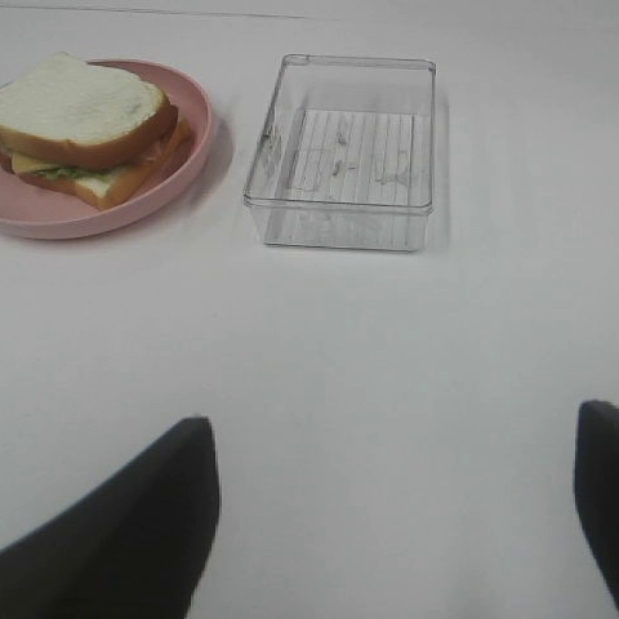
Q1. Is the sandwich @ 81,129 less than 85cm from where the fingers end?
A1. Yes.

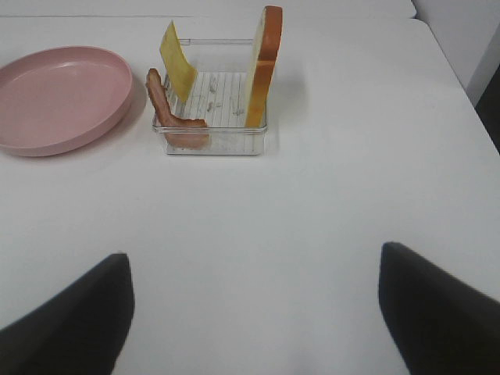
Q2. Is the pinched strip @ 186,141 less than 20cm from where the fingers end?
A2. No.

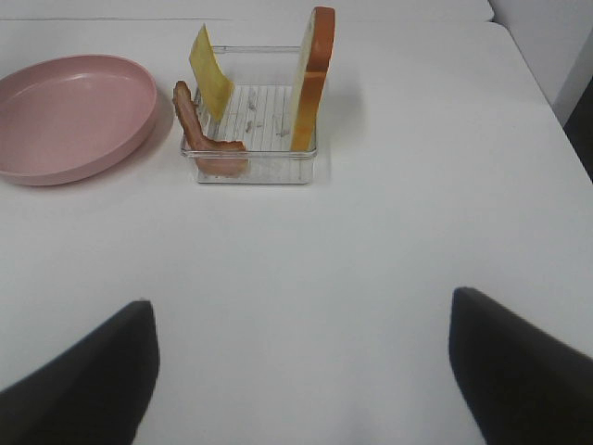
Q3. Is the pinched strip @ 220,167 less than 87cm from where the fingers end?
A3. Yes.

